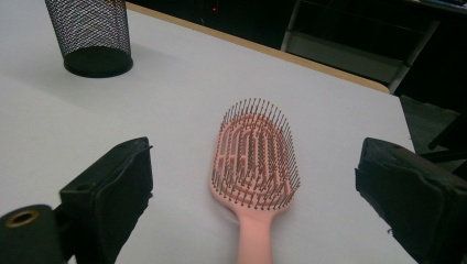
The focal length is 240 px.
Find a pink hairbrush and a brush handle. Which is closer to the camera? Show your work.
Pink hairbrush: pixel (254, 178), depth ≈ 19.5 cm
Brush handle: pixel (254, 245), depth ≈ 14.3 cm
Comparison: 14.3 < 19.5
Closer to the camera: brush handle
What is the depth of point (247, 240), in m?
0.145
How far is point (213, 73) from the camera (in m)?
0.358
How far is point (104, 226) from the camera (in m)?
0.061
